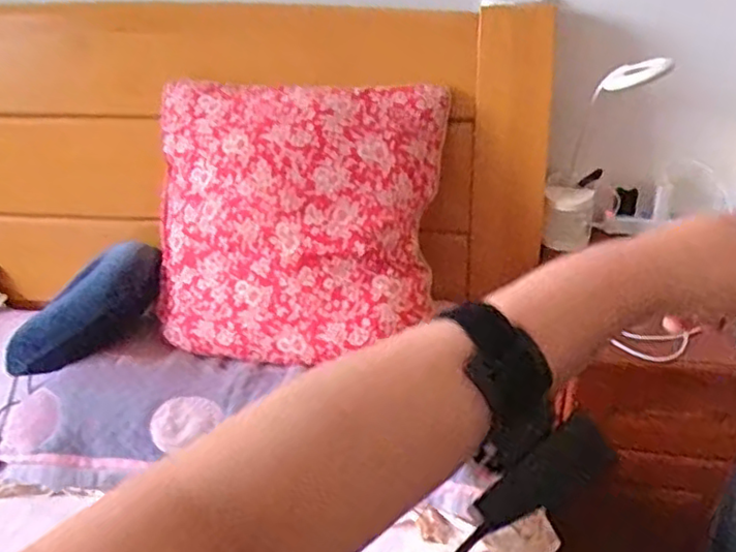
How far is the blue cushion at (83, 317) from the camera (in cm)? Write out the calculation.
Edge pixels: (16, 376), (157, 248)
Actual span ≈ 30.1 cm
Span in pixels = √((157 - 16)² + (376 - 248)²) = 190 px
Focal length ≈ 690 px
Depth = focal length × actual span / span in pixels = 690 × 30.1 / 190 = 109.3 cm
